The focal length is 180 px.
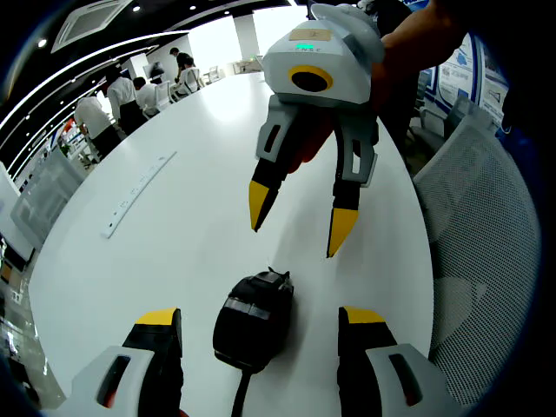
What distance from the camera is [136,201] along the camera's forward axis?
348 millimetres

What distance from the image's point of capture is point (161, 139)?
55.8cm

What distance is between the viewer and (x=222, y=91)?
0.86 metres

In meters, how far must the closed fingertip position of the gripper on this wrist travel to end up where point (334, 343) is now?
0.10

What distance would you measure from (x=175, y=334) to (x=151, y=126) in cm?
104.7

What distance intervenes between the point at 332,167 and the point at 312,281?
0.672ft

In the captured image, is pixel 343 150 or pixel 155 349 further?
pixel 343 150

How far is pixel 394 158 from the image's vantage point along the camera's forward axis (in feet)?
0.99

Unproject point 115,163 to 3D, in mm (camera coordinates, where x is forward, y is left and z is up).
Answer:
(564, 657, 239)

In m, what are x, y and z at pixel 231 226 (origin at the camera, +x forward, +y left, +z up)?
(0.260, 0.052, -0.010)

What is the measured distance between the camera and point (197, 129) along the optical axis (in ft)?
1.71

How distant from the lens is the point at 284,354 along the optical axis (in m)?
0.15

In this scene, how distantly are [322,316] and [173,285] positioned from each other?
0.19 metres

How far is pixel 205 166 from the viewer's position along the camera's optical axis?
36.8 cm

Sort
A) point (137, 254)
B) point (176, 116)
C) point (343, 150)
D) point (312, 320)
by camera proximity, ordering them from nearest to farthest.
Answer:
point (343, 150) < point (312, 320) < point (137, 254) < point (176, 116)

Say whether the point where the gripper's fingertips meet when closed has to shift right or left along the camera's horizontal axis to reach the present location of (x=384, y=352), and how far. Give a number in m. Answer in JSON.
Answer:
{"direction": "right", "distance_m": 0.046}

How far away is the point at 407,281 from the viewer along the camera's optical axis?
0.17 metres

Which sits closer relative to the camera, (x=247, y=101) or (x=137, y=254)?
(x=137, y=254)

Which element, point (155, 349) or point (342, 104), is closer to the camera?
point (155, 349)

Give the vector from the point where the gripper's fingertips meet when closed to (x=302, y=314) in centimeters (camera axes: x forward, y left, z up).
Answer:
(5.9, -3.3, -4.3)

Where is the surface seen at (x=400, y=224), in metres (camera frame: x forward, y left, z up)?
(0.214, -0.188, -0.007)

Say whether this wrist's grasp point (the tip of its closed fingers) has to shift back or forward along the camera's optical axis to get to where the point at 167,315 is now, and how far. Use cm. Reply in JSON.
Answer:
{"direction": "back", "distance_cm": 3.5}

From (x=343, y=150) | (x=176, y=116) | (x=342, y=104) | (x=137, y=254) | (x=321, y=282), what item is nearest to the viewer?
(x=342, y=104)

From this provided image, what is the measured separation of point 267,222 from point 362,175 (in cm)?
15.0

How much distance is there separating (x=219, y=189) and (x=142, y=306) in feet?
0.75

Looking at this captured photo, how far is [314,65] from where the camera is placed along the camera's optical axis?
0.08m

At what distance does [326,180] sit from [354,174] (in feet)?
0.51
